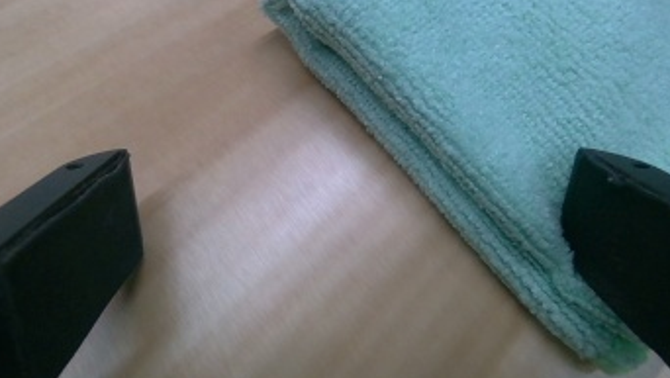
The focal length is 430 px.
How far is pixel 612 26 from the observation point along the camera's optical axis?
0.10 metres

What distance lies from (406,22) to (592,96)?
0.04 m

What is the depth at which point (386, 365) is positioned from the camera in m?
0.09

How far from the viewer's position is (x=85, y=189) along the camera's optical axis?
0.07 metres

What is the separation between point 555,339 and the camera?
0.09 m

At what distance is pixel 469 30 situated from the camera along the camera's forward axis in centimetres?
9.4

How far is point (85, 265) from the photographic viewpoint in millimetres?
68

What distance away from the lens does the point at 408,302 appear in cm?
9.5

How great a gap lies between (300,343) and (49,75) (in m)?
0.10

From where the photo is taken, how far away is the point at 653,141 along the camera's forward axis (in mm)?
94

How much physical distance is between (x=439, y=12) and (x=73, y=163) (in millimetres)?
81

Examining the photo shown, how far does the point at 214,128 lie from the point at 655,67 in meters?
0.11

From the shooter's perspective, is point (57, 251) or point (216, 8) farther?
point (216, 8)

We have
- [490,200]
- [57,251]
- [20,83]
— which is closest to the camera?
[57,251]

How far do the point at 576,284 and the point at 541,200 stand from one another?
17 millimetres

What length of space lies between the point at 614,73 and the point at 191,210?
0.10 meters

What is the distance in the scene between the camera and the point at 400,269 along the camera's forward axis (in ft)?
0.32

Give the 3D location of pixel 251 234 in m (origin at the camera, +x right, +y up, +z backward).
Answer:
(-0.019, -0.010, -0.098)

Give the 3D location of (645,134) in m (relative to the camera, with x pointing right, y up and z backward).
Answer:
(0.068, 0.012, -0.094)

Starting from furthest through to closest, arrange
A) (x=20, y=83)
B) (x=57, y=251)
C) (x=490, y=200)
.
(x=20, y=83), (x=490, y=200), (x=57, y=251)

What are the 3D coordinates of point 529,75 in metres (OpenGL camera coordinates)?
(0.042, 0.025, -0.093)

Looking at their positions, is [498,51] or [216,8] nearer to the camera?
[498,51]

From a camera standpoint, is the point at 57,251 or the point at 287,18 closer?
the point at 57,251
